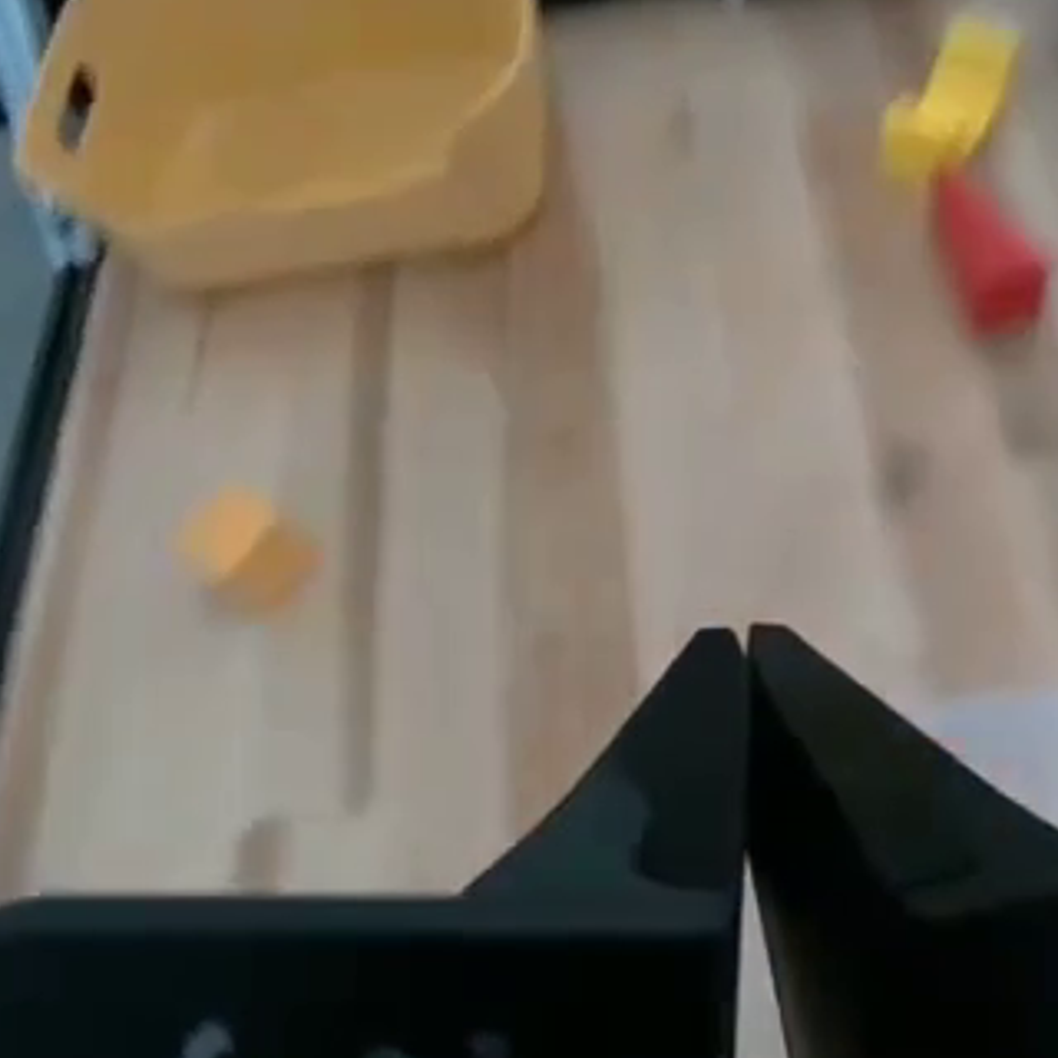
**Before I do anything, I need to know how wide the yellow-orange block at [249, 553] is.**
approximately 0.044 m

